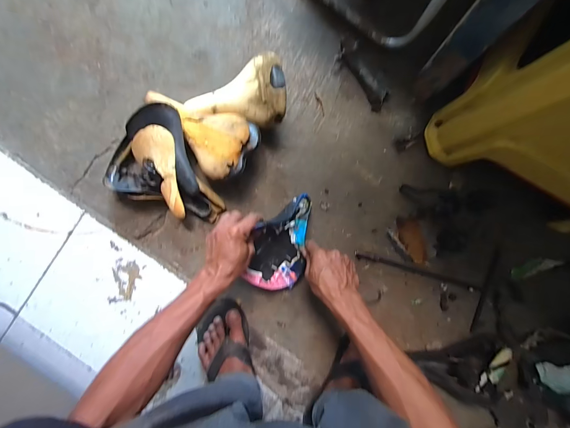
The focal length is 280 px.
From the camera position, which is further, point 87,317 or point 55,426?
point 87,317

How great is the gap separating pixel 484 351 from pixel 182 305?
59.3 centimetres

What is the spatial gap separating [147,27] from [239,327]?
2.263 ft

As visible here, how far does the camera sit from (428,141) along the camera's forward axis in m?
0.572

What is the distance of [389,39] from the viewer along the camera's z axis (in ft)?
1.817

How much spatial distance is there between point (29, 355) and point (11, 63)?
673 millimetres

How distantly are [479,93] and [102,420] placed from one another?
694 mm

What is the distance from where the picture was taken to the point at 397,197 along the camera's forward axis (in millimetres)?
593

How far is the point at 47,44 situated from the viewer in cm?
63.4

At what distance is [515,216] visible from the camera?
0.566 metres

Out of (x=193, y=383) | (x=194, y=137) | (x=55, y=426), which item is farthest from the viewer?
(x=193, y=383)

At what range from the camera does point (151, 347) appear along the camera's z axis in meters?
0.384

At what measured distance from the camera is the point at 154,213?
0.646m

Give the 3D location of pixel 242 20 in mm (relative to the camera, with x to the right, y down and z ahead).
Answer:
(-93, -420, 603)

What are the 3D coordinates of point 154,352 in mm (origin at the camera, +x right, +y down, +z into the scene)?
(-181, 191, 383)

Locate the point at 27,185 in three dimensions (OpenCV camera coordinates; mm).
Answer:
(-589, -65, 634)

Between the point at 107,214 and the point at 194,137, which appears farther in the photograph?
the point at 107,214

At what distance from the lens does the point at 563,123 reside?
352 millimetres

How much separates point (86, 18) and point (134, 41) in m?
0.125

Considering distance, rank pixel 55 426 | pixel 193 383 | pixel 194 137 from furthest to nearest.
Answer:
1. pixel 193 383
2. pixel 194 137
3. pixel 55 426

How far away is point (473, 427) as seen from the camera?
603 mm

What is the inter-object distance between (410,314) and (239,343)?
1.227 feet
